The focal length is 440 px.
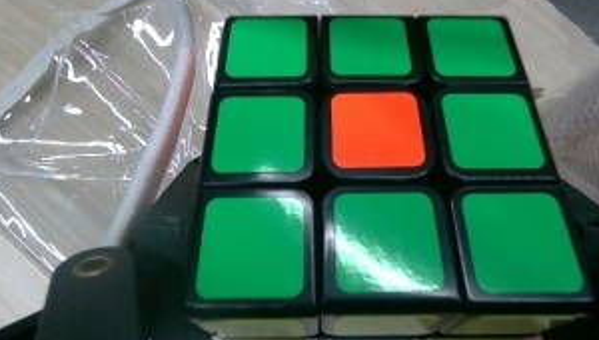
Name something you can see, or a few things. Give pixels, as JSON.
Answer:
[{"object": "puzzle cube", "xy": [378, 159]}]

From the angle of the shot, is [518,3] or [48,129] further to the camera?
[518,3]

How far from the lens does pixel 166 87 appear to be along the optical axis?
0.879ft

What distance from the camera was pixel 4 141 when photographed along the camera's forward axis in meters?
0.26

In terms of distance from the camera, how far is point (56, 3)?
0.914 ft

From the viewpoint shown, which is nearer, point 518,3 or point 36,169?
point 36,169

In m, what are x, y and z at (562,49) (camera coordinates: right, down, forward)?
(0.188, -0.086, 0.295)

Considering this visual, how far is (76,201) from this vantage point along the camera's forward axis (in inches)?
9.78

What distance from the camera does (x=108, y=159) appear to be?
25.5 centimetres

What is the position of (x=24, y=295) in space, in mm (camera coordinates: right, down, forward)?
(-142, 65, 236)

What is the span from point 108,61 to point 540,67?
286 mm

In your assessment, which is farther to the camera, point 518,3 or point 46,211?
point 518,3

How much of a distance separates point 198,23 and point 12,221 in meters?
0.16

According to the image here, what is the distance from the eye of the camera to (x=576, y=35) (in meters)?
0.30

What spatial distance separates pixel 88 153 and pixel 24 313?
0.09m

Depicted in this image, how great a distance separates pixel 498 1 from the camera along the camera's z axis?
30.3cm

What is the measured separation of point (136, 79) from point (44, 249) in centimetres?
10.8

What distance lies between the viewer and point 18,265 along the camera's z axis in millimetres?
240
